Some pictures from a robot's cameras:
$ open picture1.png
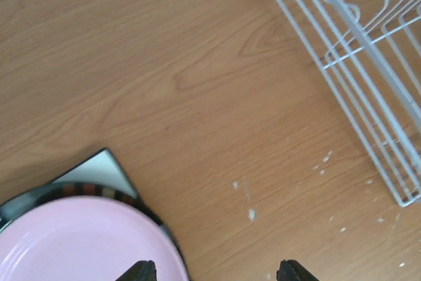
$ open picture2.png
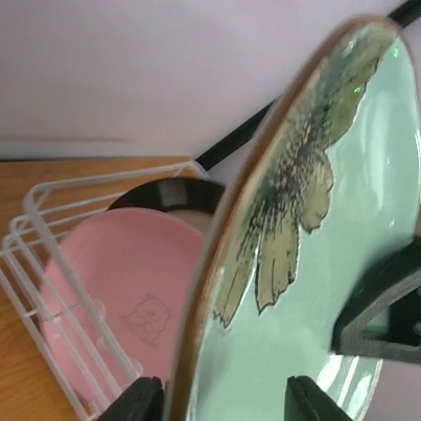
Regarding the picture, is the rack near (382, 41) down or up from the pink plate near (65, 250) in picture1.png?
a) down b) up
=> b
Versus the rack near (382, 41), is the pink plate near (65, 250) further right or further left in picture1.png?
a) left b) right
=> a
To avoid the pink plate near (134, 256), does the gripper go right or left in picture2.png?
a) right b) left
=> a
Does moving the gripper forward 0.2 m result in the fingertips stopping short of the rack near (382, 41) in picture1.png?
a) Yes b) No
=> a
